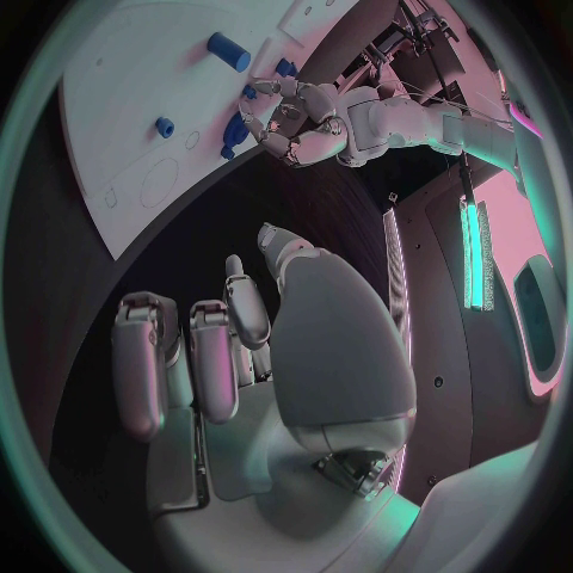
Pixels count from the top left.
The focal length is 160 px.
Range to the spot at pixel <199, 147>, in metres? 0.225m
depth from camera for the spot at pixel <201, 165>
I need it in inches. 10.5in
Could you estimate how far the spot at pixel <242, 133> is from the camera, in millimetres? 271mm
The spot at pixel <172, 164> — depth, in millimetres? 191mm
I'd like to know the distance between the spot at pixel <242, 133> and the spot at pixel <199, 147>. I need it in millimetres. 97mm
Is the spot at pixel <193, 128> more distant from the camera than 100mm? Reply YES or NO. YES
